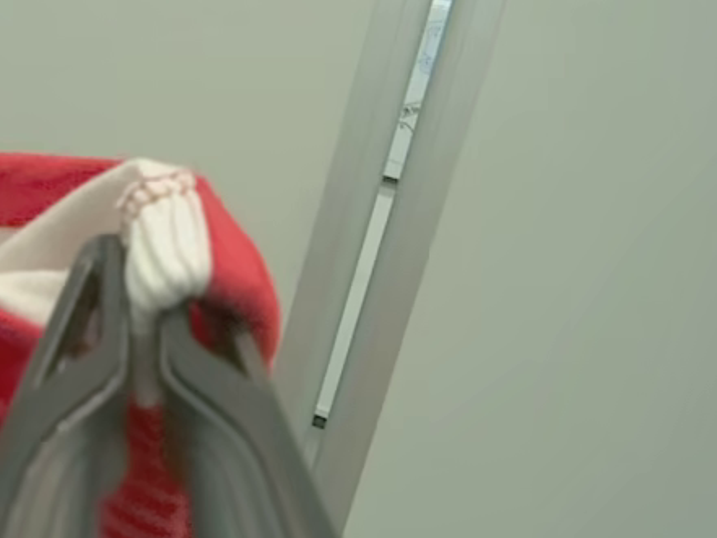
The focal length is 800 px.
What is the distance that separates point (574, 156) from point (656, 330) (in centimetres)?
12.3

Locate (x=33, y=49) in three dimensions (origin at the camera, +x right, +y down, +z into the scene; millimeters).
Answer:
(-239, -165, 560)

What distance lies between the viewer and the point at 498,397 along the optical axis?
0.612 m

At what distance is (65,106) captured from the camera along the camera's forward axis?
1.900 feet

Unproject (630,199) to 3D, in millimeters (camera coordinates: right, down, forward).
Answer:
(171, -48, 595)

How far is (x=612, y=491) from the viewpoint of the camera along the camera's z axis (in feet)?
1.996

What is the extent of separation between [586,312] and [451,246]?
0.308 feet

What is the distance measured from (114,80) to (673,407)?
0.442m

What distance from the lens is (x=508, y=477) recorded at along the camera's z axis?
0.614 meters

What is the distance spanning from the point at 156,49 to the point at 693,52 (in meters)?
0.358

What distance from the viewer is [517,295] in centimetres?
60.6

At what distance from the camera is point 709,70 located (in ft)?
1.917

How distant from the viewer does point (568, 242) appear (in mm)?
600

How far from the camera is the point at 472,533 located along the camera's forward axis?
0.618m

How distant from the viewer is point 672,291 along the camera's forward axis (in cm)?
59.8

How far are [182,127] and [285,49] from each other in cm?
9.5

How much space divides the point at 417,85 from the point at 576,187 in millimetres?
124

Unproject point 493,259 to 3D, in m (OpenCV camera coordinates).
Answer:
(0.088, -0.008, 0.605)
